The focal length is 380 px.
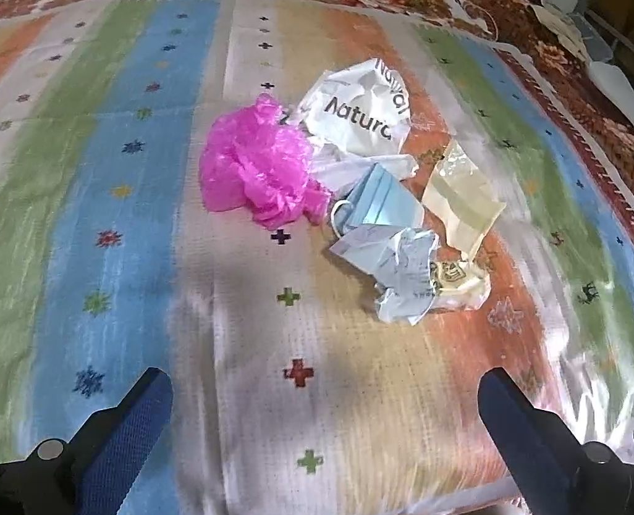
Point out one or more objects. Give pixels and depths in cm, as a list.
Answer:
- yellowish wrapper [461,199]: 31.2 cm
- blue face mask [380,206]: 31.6 cm
- pink plastic wad [256,166]: 28.8 cm
- striped blanket [134,243]: 28.2 cm

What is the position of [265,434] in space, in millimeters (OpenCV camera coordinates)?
(-33, 112, 220)

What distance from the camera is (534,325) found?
0.316m

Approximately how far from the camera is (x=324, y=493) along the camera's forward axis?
21.2cm

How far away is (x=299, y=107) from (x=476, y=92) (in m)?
0.421

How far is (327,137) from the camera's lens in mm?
342

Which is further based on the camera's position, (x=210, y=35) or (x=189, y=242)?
(x=210, y=35)

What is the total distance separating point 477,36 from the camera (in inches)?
30.20

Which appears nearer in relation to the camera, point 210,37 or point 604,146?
point 210,37

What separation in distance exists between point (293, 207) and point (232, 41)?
1.193 ft

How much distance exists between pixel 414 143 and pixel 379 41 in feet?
0.977

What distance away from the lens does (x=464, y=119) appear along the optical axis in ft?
1.644

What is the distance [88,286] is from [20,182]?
0.164 m

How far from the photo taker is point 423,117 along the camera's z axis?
470mm

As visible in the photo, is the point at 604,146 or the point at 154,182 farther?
the point at 604,146

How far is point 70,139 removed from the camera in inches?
13.15

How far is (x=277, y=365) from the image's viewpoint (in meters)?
0.247

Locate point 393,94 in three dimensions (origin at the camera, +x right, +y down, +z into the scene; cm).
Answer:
(7.6, -16.3, 34.8)
